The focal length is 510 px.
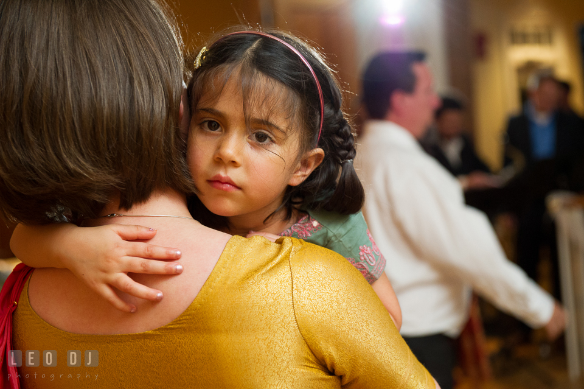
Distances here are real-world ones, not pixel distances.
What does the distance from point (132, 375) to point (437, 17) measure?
17.7ft

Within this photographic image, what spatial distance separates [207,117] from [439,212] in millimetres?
1393

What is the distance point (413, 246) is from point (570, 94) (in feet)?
15.1

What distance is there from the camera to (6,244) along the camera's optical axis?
2096mm

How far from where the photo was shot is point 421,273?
6.96ft

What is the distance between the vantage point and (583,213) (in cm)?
330

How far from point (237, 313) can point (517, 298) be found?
5.92 ft

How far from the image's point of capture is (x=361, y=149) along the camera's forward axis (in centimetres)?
228

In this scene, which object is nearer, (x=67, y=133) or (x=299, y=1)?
(x=67, y=133)

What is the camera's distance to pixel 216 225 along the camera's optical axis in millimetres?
1104

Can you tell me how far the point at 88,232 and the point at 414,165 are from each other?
5.27 ft

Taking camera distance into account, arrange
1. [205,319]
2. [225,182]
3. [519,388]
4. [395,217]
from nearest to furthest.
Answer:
[205,319]
[225,182]
[395,217]
[519,388]

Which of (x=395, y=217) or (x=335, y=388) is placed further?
(x=395, y=217)

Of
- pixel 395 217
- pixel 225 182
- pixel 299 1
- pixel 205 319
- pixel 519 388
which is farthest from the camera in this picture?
pixel 299 1

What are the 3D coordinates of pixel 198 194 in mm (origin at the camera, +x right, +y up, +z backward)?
(-171, 0, -927)

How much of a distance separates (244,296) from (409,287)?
1.55 m

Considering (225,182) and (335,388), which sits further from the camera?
(225,182)

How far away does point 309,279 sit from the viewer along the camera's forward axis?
28.0 inches

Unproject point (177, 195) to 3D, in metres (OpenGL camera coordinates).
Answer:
(-0.19, 0.00, -0.84)

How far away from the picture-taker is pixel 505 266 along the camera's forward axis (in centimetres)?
211

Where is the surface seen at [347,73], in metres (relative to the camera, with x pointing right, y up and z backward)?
(0.54, 1.19, -5.02)

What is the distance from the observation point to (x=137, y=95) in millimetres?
715

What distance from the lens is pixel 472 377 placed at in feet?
7.88
